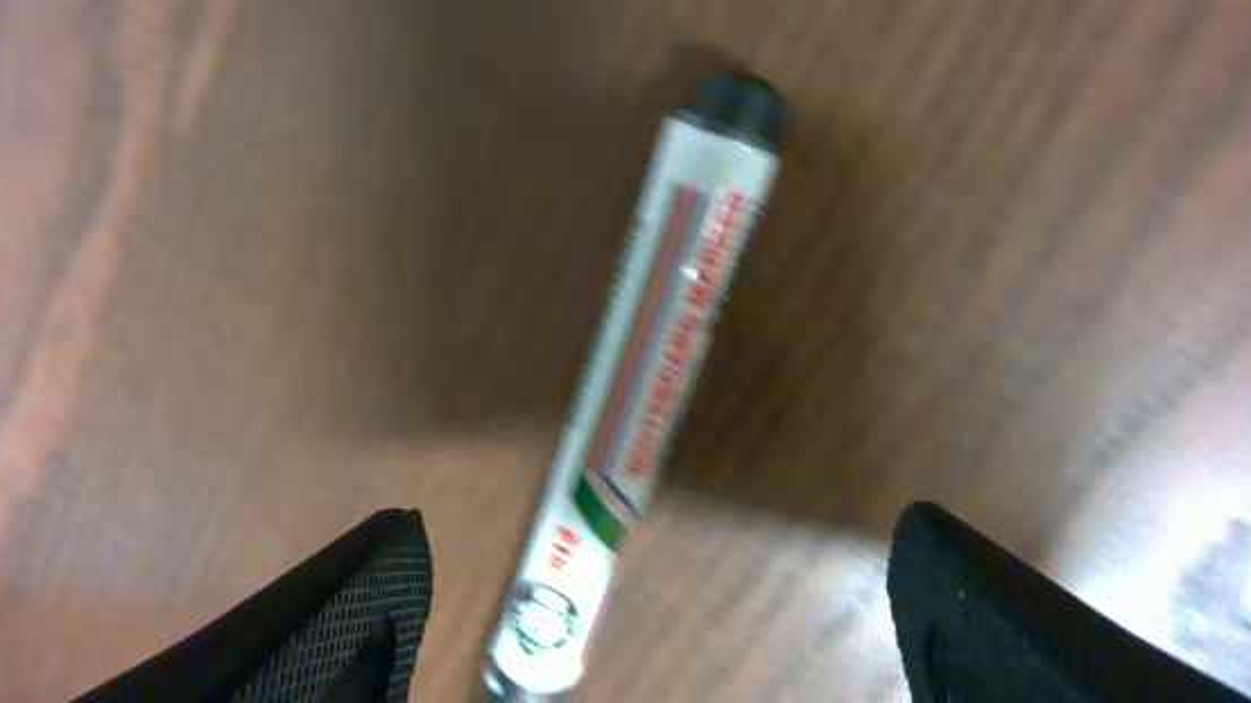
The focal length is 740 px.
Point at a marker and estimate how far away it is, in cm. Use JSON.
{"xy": [713, 161], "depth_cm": 9.9}
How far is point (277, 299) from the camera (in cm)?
14.1
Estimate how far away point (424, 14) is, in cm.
12.4
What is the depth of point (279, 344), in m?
0.142
